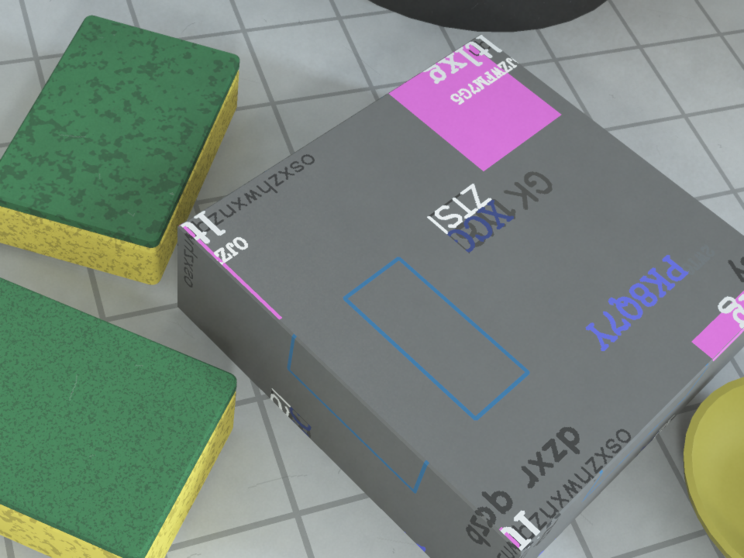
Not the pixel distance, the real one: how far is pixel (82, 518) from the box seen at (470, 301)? The Euclidean distance from pixel (82, 518) to the box seen at (470, 301) measures 146 mm.
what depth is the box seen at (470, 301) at The box seen at (470, 301) appears at a camera distance of 391 mm.
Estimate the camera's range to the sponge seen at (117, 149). In camera coordinates, the sponge seen at (117, 149) has a depth of 436 mm.
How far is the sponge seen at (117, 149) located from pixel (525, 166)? distance from the sponge seen at (117, 149) to pixel (525, 166) is roughly 156 mm
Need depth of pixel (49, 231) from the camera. The camera sees pixel (49, 231) at a depth of 424 mm.
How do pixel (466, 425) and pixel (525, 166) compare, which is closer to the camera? Pixel (466, 425) and pixel (525, 166) differ in depth, and the closer of them is pixel (466, 425).
